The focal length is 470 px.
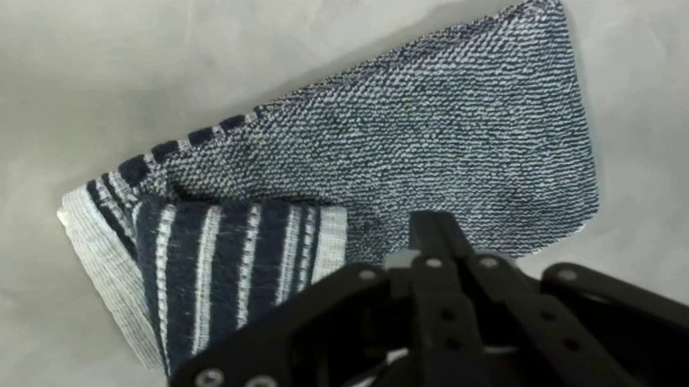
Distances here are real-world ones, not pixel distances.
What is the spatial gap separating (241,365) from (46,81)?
22.3 centimetres

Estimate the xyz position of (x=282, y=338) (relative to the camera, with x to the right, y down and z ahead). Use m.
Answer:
(-0.013, 0.029, 0.096)

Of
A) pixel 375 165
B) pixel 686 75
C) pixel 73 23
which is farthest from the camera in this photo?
pixel 686 75

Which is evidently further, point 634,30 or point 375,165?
point 634,30

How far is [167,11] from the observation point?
9.67 inches

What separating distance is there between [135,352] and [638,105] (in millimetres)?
371

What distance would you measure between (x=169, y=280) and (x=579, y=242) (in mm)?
291

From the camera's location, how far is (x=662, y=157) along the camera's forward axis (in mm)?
349

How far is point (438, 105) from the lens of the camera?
28.3 centimetres

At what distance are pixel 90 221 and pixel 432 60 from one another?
0.208 m

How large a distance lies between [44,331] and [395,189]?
0.230 metres

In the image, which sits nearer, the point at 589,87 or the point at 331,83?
the point at 331,83

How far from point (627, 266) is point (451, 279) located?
329 millimetres

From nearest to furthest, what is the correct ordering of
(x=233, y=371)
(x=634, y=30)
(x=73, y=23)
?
(x=233, y=371), (x=73, y=23), (x=634, y=30)

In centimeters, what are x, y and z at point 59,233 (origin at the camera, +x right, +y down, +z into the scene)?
(-16.2, 2.3, 27.2)

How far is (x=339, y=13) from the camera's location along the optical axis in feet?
0.870

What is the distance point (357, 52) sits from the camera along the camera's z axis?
275 millimetres

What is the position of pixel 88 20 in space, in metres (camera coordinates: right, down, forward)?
(-0.128, -0.087, 0.239)

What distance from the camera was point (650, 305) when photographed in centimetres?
10.7

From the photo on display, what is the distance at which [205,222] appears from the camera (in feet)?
0.795

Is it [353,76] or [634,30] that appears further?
[634,30]

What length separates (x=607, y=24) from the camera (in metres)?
0.305

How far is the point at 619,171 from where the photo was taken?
0.345 m
